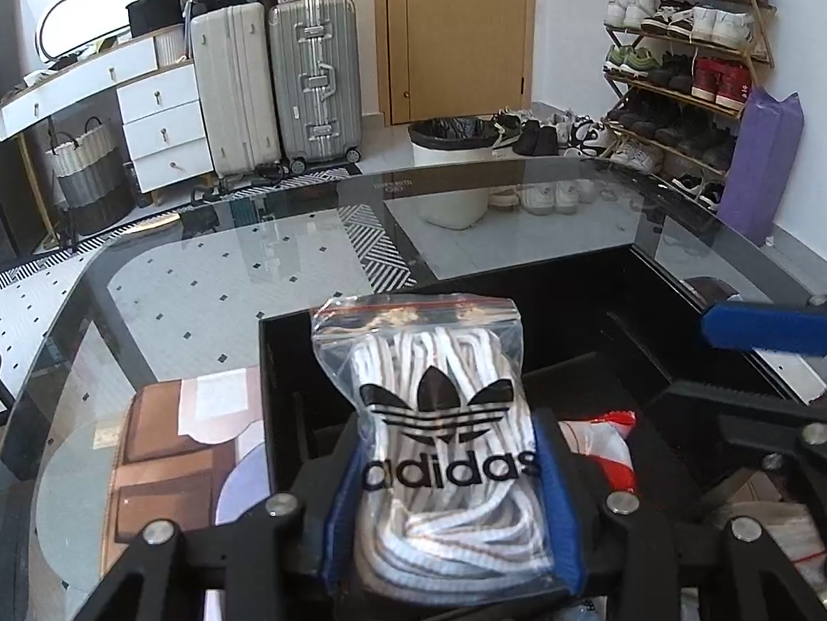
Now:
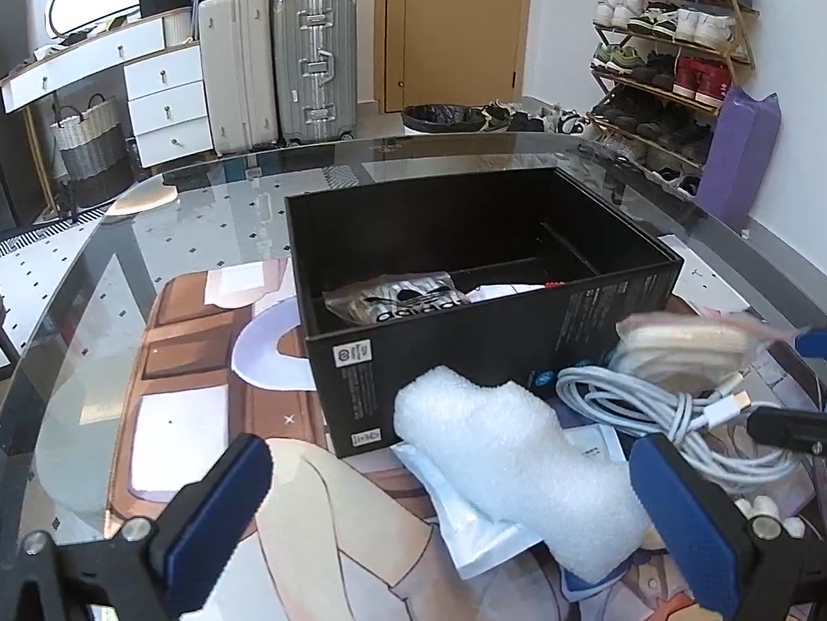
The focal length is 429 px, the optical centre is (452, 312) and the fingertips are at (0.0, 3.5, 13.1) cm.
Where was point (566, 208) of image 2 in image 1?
[641, 303]
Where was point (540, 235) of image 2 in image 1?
[606, 328]
